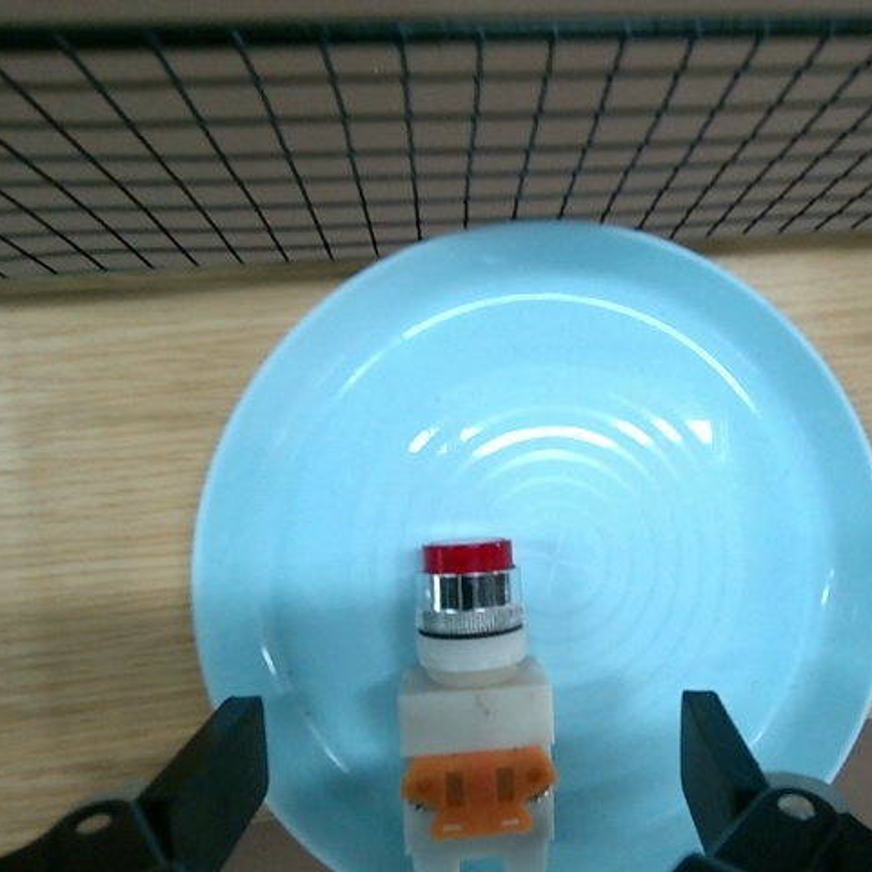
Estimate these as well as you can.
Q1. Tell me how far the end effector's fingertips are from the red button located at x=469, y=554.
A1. Approximately 3.7 cm.

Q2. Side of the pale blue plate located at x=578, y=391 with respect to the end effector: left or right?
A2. Right.

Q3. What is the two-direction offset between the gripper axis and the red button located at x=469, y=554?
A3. 0.3 cm left, then 3.3 cm up.

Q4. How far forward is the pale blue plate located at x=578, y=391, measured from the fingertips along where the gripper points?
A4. Approximately 4.5 cm.

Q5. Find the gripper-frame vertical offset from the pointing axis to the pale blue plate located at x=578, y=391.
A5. 7.4 cm up.

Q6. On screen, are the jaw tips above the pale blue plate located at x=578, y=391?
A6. No.

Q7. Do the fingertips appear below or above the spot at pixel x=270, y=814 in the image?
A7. Above.

